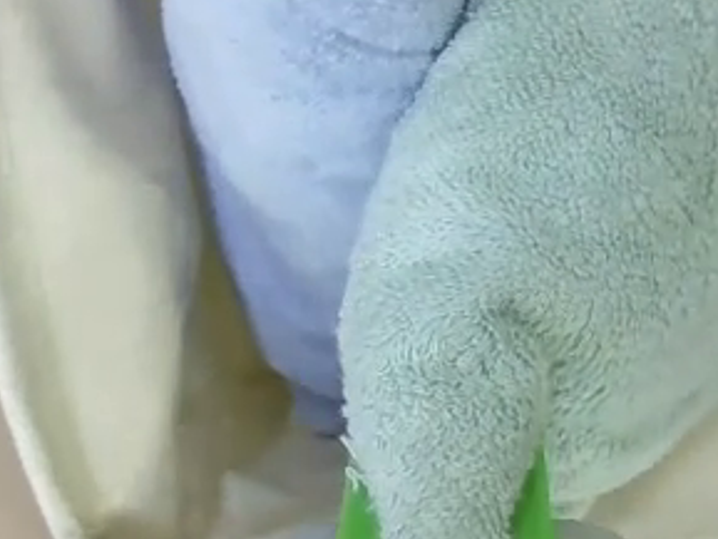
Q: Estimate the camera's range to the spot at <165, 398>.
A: Around 22.4 centimetres
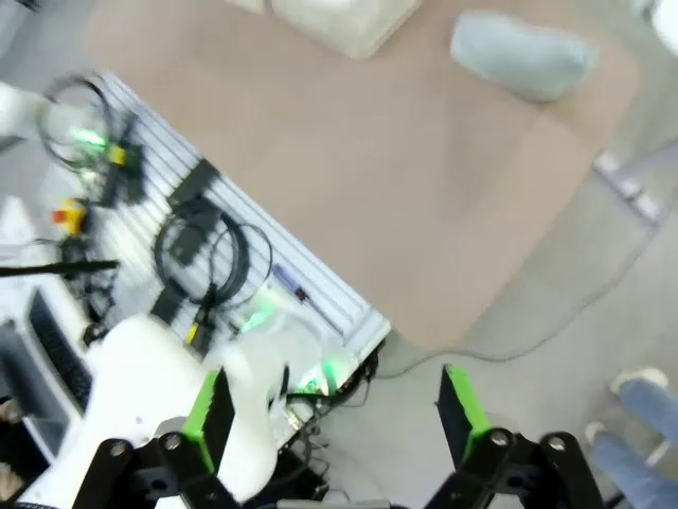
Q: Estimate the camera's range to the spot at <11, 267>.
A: Around 48.3 centimetres
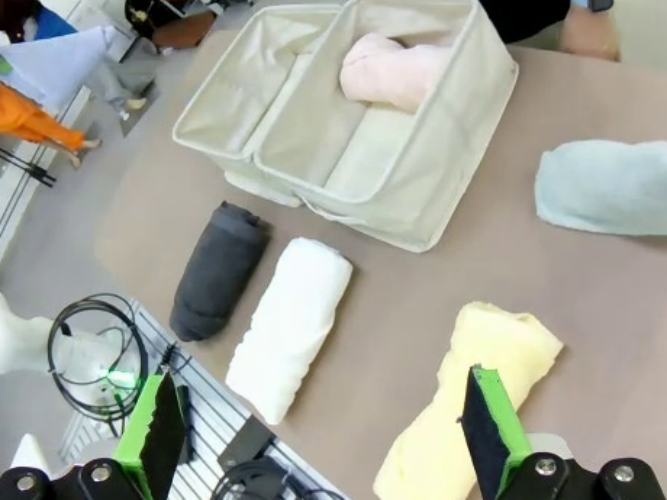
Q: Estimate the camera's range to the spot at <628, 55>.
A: Around 147.1 centimetres
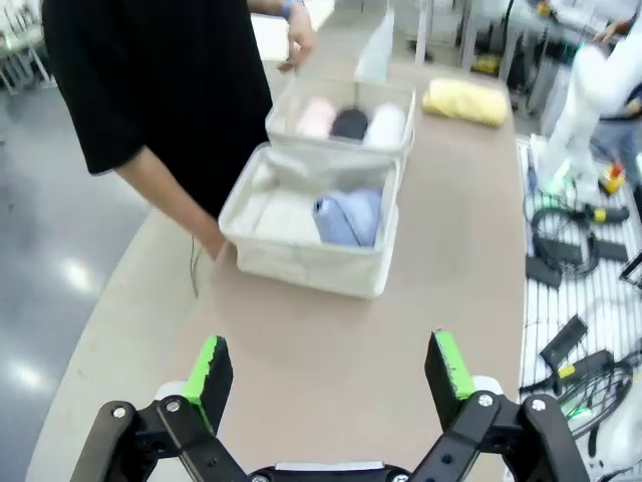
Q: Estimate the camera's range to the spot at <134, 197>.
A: Around 207.1 centimetres
